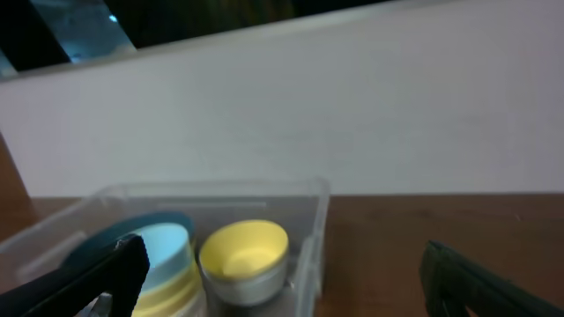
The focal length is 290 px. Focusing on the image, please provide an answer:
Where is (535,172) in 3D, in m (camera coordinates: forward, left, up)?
(0.513, -0.464, -0.027)

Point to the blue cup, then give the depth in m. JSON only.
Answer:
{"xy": [163, 246], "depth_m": 0.268}

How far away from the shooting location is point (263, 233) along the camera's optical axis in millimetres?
425

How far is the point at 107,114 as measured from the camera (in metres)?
0.74

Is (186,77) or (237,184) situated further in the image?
(237,184)

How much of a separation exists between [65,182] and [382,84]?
0.94m

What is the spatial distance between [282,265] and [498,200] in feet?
1.43

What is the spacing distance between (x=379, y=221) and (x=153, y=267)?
0.41 metres

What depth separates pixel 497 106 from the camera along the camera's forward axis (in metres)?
0.50

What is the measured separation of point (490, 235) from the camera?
434 mm

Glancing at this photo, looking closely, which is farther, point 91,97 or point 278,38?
point 91,97

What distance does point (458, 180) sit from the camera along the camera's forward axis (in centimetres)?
55.3

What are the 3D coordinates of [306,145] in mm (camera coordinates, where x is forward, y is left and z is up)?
(613, -57, 25)

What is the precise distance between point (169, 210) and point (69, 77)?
1.757 ft

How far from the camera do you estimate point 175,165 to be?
73.0cm

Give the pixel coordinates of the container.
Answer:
[307, 230]

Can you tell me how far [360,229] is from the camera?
0.50 metres

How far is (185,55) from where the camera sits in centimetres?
62.6

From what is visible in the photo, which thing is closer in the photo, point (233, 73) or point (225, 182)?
point (233, 73)

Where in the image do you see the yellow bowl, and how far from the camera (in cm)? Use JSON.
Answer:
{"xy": [244, 251], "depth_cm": 43.3}
